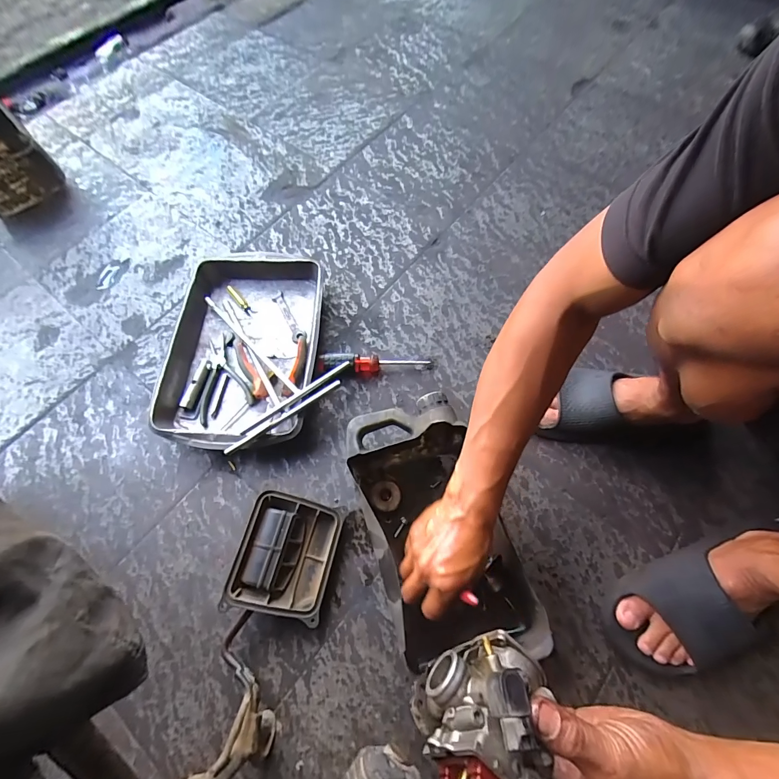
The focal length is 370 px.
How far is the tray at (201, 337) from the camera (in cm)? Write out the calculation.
Edge pixels: (225, 256), (225, 450)
Physical size: about 33.4 cm
Apparent size = 450 - 256 = 194 px
Distance from the camera = focal length * physical size / apparent size = 370 * 33.4 / 194 = 63.7 cm
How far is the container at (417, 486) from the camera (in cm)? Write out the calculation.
Edge pixels: (442, 392), (518, 641)
Physical size: about 34.8 cm
Apparent size = sqrt((518 - 442)^2 + (641 - 392)^2) = 260 px
Distance from the camera = focal length * physical size / apparent size = 370 * 34.8 / 260 = 49.5 cm
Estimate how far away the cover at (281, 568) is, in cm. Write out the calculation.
Edge pixels: (300, 497), (268, 614)
Physical size: about 16.7 cm
Apparent size = sqrt((300 - 268)^2 + (614 - 497)^2) = 121 px
Distance from the camera = focal length * physical size / apparent size = 370 * 16.7 / 121 = 51.1 cm
